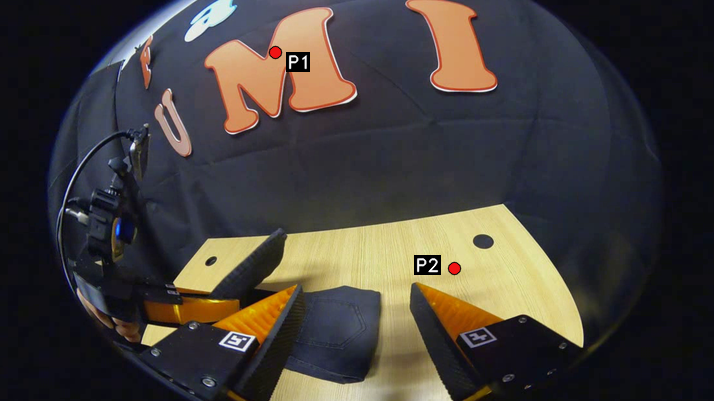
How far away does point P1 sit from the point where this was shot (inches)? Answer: 12.2 inches
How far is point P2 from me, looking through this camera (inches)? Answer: 15.2 inches
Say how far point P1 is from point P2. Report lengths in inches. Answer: 25.8 inches
